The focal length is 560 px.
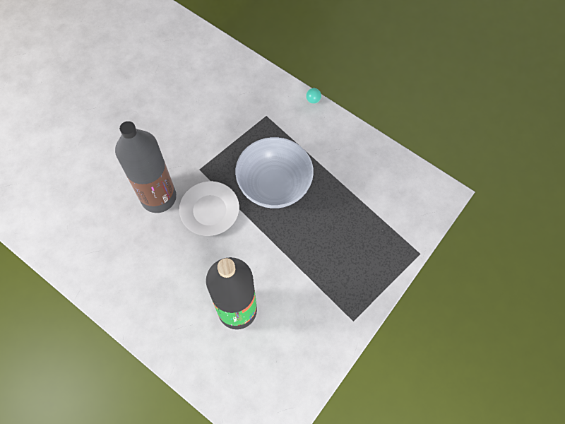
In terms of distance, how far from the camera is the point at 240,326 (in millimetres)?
1220

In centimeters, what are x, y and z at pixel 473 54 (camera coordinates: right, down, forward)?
(93.0, -76.5, 273.7)

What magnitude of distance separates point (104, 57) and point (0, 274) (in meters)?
1.19

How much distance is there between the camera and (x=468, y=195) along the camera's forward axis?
1.38m

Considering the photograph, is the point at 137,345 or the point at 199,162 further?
the point at 199,162

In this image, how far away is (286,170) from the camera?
4.574 ft

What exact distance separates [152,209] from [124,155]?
0.23 m

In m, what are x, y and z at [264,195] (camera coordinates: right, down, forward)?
(-0.044, -0.040, 1.367)

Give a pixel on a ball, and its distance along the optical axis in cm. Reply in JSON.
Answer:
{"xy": [313, 95], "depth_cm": 144.8}

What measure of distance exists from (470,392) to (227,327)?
1.26 metres

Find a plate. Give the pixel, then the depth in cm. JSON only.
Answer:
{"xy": [209, 208], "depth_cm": 135.2}

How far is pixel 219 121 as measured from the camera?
1456 millimetres

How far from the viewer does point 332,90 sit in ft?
8.68

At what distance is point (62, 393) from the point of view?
2086 mm

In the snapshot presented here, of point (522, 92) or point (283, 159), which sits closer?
point (283, 159)

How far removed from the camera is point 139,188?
1231mm

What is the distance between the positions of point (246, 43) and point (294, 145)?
155.3 cm

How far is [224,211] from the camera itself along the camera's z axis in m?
1.35
